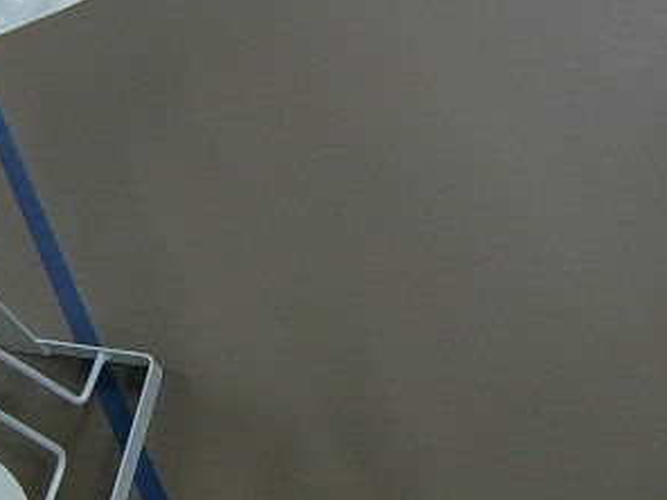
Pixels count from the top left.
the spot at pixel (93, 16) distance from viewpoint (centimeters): 59.2
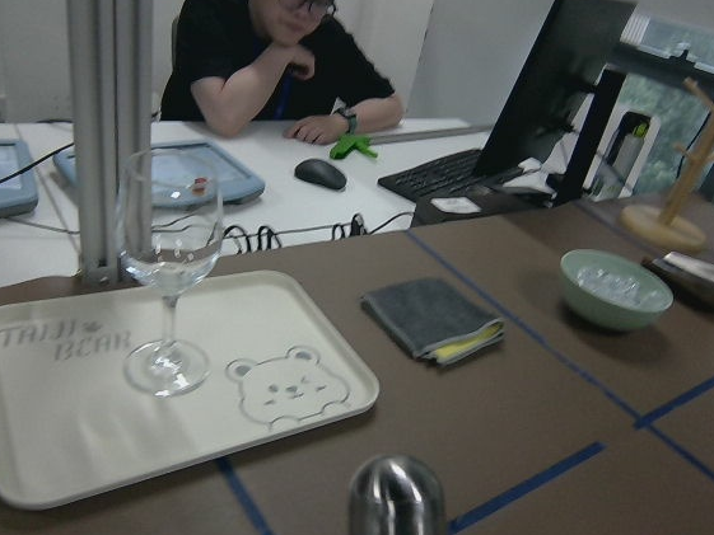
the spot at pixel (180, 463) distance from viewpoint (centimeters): 39.8
